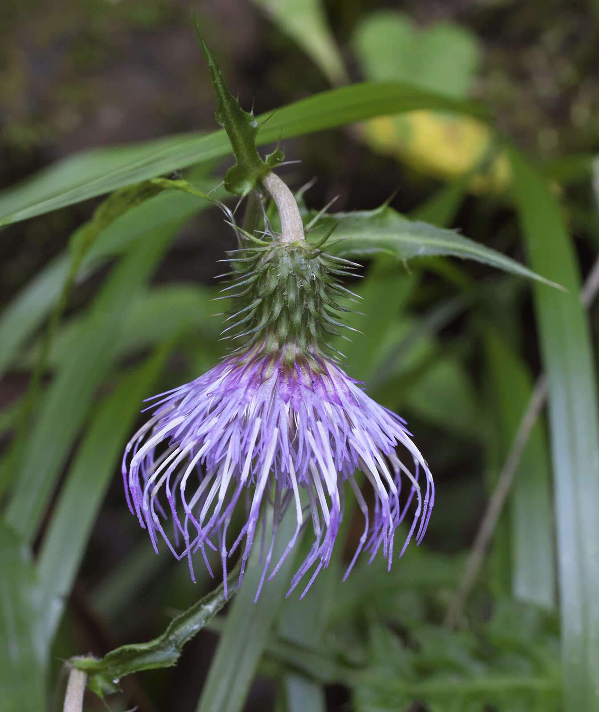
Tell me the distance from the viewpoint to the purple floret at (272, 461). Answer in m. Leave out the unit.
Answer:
0.098
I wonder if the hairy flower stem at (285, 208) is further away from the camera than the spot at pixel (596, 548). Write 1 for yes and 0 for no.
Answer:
0
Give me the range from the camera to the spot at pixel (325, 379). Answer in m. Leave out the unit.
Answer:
0.102
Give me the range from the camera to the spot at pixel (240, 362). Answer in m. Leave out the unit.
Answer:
0.103
